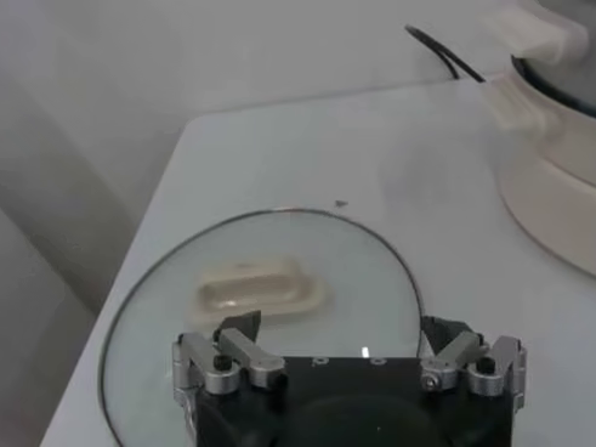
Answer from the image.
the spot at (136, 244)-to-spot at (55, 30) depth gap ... 4.6 inches
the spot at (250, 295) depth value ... 13.1 inches
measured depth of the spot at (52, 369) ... 27.3 inches
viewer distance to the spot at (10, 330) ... 24.6 inches
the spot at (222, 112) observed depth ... 26.9 inches
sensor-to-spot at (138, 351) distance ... 14.0 inches
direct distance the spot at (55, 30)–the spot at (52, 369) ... 21.2 inches
